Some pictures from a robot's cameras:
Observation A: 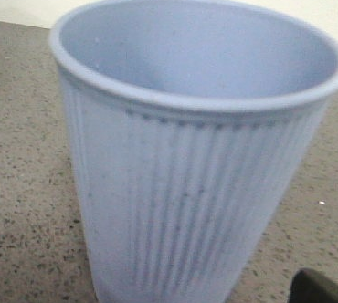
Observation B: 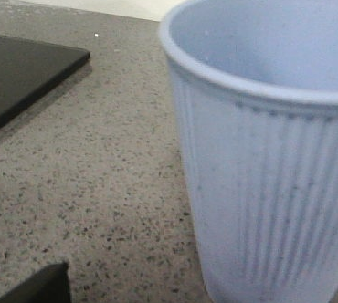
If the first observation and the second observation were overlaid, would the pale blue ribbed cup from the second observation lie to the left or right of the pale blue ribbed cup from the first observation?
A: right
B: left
A: right
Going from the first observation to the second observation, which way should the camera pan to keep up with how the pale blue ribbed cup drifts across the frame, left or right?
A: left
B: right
B: right
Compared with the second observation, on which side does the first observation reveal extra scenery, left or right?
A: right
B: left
A: right
